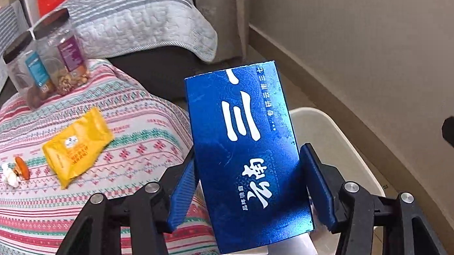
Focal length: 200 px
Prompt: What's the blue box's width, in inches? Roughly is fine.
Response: 2 inches

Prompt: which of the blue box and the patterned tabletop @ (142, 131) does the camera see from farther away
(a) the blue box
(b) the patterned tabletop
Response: b

